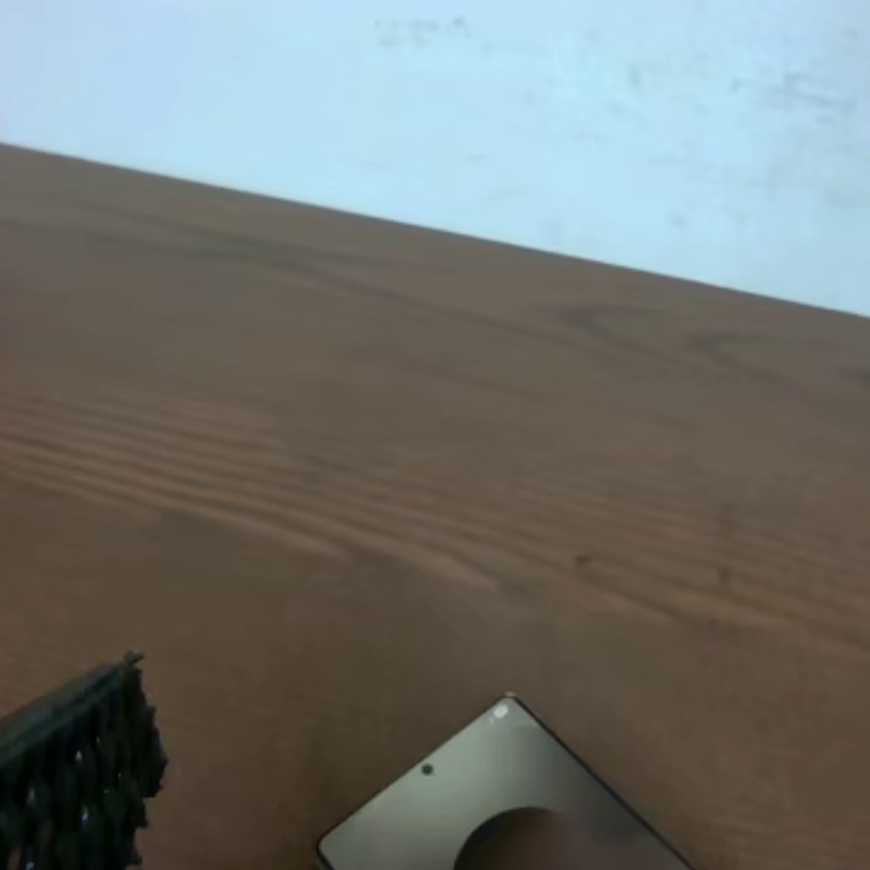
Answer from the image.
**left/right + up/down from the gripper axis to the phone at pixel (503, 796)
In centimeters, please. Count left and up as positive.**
+1.5, -12.8

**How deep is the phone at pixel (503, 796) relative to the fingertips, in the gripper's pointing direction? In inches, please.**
3.6

